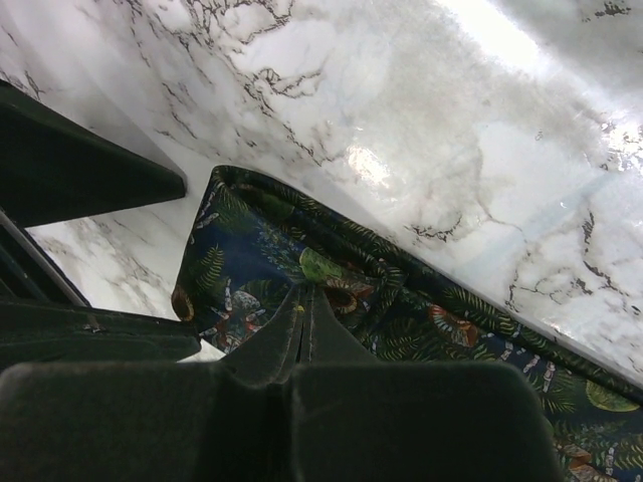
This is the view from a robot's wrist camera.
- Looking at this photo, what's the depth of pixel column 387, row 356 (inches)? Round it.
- Roughly 6 in.
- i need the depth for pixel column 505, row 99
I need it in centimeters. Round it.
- 13 cm or so.
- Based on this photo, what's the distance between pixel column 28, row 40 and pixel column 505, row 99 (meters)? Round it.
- I get 0.24 m.
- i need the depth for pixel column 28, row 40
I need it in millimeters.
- That's 212 mm.
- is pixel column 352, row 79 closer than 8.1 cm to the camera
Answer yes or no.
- No
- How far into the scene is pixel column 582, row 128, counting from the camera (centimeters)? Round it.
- Around 12 cm.
